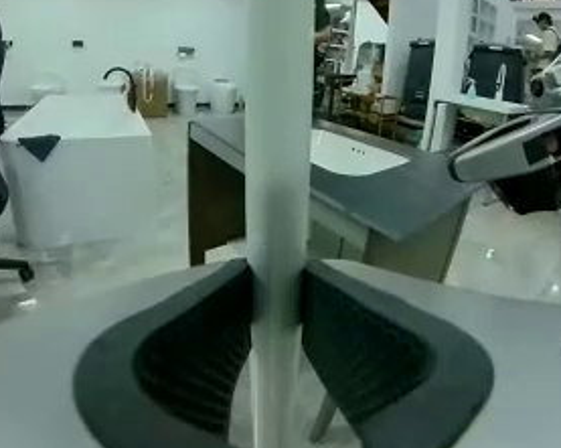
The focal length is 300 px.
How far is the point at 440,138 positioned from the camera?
8.845 ft

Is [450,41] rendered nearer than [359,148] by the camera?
No

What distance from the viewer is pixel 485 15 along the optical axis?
334.6 centimetres

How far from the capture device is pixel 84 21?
3.19m

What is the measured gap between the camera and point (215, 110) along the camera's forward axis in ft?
15.24

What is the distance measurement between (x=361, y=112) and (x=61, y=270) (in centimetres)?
310.3

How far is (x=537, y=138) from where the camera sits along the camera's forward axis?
0.19 meters

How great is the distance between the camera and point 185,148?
2.97 meters

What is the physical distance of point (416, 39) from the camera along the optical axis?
300.0 centimetres

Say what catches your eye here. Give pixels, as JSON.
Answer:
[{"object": "white pole", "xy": [276, 3]}]

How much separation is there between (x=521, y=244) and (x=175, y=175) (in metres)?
2.53

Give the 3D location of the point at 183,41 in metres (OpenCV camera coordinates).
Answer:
(-1.570, -2.789, 4.061)

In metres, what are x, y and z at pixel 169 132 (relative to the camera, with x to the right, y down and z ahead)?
(-1.330, -1.023, 3.376)

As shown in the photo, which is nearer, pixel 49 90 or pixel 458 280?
pixel 458 280

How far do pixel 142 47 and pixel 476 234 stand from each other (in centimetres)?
474.4

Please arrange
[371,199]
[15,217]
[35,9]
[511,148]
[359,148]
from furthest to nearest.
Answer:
[35,9], [15,217], [359,148], [371,199], [511,148]

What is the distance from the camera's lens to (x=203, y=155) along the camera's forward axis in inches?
41.55

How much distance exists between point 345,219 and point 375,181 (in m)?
0.13
